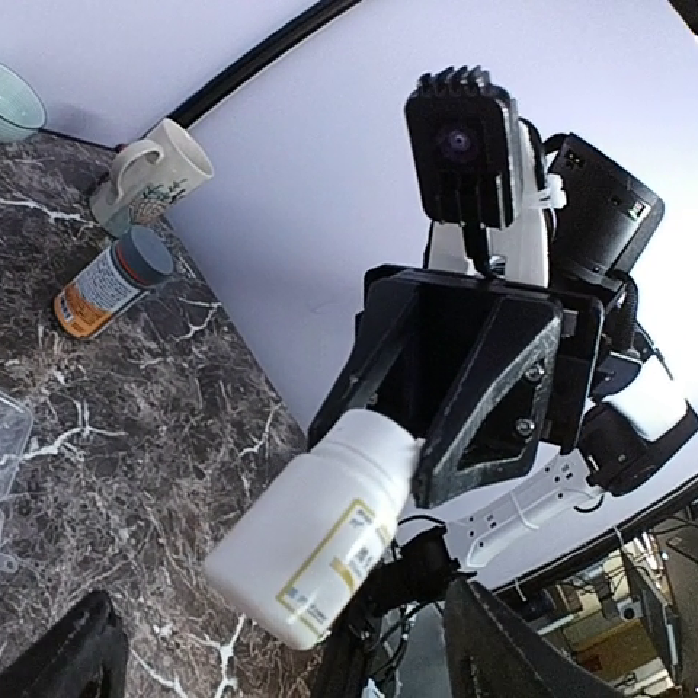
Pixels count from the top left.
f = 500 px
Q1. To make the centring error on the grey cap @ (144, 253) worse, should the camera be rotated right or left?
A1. right

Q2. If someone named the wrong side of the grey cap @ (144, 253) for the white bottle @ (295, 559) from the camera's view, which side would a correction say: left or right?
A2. right

